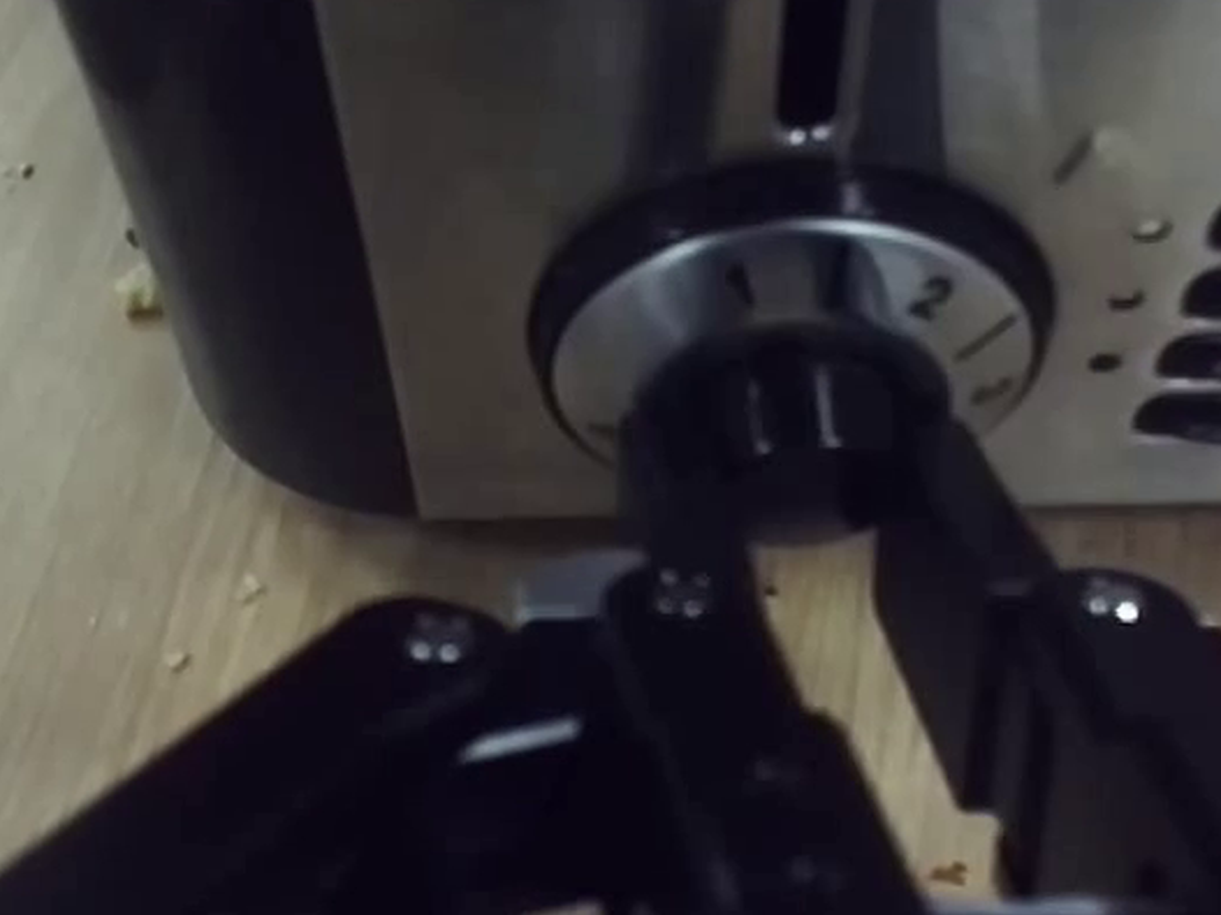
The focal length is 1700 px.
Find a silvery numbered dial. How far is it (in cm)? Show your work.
Location: (619, 327)
Edges: (529, 315), (1049, 273)
Span in the image = sqrt((1049 - 529)^2 + (315 - 273)^2) = 522 px
Actual span ≈ 4.8 cm
Depth = focal length * actual span / span in the image = 1700 * 4.8 / 522 = 15.6 cm
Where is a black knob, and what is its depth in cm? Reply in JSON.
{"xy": [802, 394], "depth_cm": 15.3}
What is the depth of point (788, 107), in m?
0.144
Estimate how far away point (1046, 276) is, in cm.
16.0
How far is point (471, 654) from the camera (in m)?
0.119
